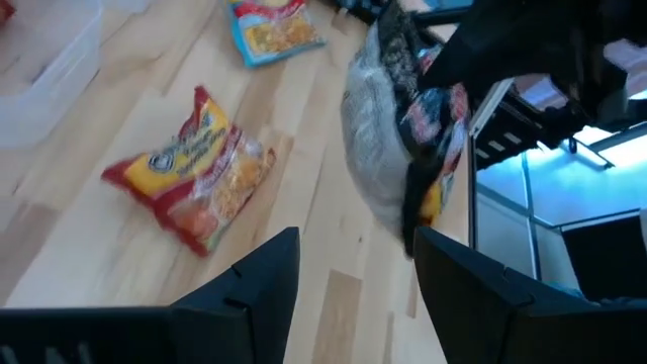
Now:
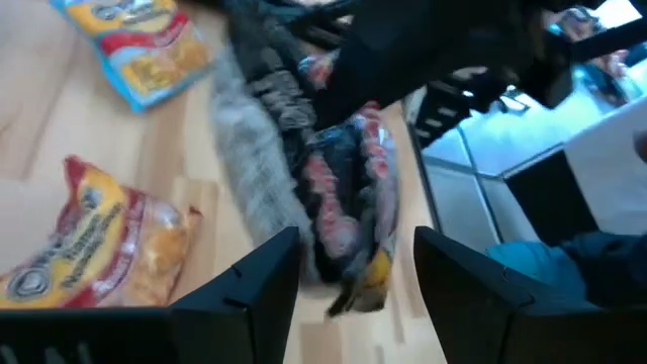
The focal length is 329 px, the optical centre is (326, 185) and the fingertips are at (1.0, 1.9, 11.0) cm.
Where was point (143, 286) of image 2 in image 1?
[224, 194]
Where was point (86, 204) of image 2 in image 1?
[203, 122]
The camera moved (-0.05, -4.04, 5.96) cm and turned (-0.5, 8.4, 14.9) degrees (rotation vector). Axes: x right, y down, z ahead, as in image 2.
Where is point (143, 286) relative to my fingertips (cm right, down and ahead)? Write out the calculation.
Same point in image 1: (224, 194)
Lens distortion: small
With the camera's turn undone = (224, 194) rotated by (0.5, -8.4, -14.9) degrees = (175, 225)
Parallax in y = 225 - 286 = -61 px
Pixels from centre = 225 - 185 = 40 px
Depth = (focal length * move down - pixels from centre * move ahead) / parallax = (329 * (-4.04) - 40 * 5.96) / (-61) = (-1329.16 - 238.4) / (-61) = -1567.56 / (-61) = 25.7 cm
Right of the camera ≈ -14.5 cm
Down from the camera ≈ 8.0 cm
From the fingertips = (right, down, depth) - fingertips = (-14.5, 8.0, 25.7) - (1.0, 1.9, 11.0) = (-15.5, 6.1, 14.7) cm
Between the fingers? no
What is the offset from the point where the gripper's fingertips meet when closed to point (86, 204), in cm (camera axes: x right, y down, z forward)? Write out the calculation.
Same point in image 1: (203, 122)
Lens distortion: small
With the camera's turn undone = (203, 122) rotated by (0.5, -8.4, -14.9) degrees = (131, 157)
Parallax in y = 157 - 204 = -47 px
Pixels from centre = 157 - 185 = -28 px
Depth = (focal length * move down - pixels from centre * move ahead) / parallax = (329 * (-4.04) - (-28) * 5.96) / (-47) = (-1329.16 - (-166.88)) / (-47) = -1162.28 / (-47) = 24.7 cm
Right of the camera ≈ -18.3 cm
Down from the camera ≈ 1.5 cm
From the fingertips = (right, down, depth) - fingertips = (-18.3, 1.5, 24.7) - (1.0, 1.9, 11.0) = (-19.3, -0.4, 13.7) cm
Between the fingers? no
